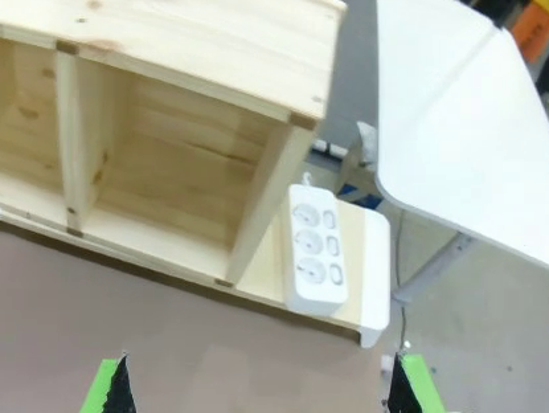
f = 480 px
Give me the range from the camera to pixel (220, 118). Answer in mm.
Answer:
608
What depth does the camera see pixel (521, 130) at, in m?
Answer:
1.201
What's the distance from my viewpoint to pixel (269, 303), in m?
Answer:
0.584
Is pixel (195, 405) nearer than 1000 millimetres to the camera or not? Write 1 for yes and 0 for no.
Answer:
1
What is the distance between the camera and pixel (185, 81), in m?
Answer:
0.345
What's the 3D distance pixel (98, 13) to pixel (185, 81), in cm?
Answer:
10.2
